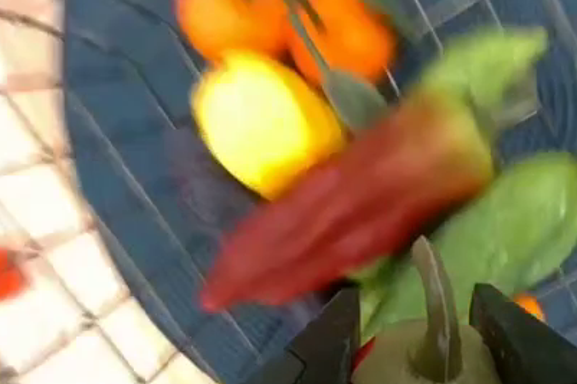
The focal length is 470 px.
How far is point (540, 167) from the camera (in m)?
0.177
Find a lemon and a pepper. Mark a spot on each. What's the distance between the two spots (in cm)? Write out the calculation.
Lemon: at (271, 128), depth ≈ 18.2 cm
Pepper: at (350, 213), depth ≈ 17.6 cm
Difference across the image ≈ 4.5 cm
Depth difference = 18.2 - 17.6 = 0.6 cm
Total distance = sqrt(difference across the image^2 + depth difference^2) = sqrt(4.5^2 + 0.6^2) = 4.5 cm
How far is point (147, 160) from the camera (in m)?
0.236
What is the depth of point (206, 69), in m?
0.222
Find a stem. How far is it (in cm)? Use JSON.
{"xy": [433, 357], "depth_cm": 7.9}
